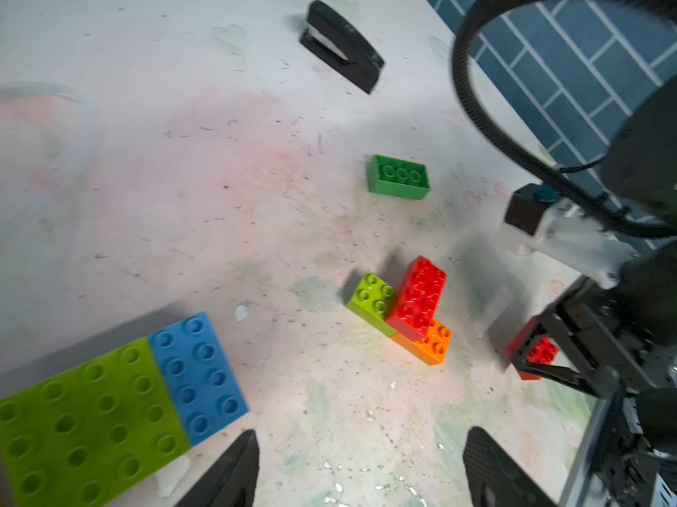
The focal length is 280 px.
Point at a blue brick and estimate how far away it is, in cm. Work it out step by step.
Position in the image: (198, 377)
Edge pixels: (176, 323), (220, 429)
Apparent size = √((220 − 176)² + (429 − 323)²) = 115 px
Real size ≈ 6.2 cm
Distance = focal length × real size / apparent size = 280 × 6.2 / 115 = 15.1 cm
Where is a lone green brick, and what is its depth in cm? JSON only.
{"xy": [398, 176], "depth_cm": 29.9}
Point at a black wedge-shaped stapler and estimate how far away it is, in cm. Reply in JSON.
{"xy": [341, 45], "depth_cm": 31.9}
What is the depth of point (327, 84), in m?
0.333
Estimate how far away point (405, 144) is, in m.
0.351
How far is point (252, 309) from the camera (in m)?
0.222
